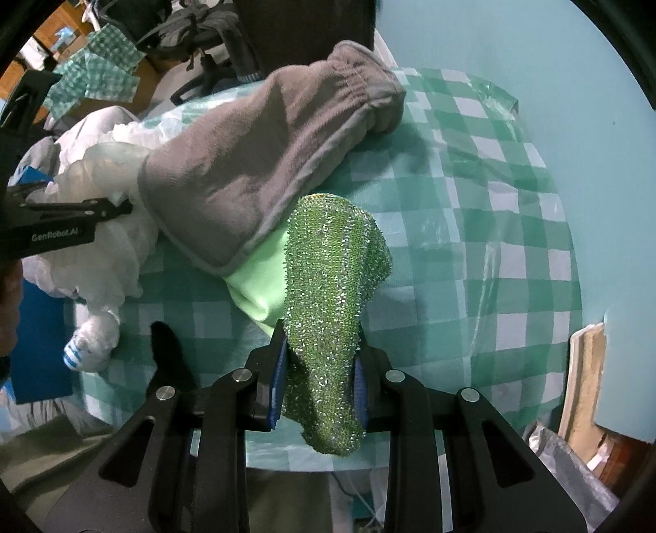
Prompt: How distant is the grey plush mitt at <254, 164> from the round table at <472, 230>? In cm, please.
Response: 17.6 cm

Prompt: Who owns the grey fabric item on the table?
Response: The photo can't show that.

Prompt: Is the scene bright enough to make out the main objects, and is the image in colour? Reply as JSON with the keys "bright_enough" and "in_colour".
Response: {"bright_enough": true, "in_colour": true}

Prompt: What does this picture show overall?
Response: A black gripper holds a sparkly green cloth over a table with a green and white checked cover, with a grey fabric item and some crumpled white material nearby.

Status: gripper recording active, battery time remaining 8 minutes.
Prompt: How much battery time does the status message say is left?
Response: 8 minutes

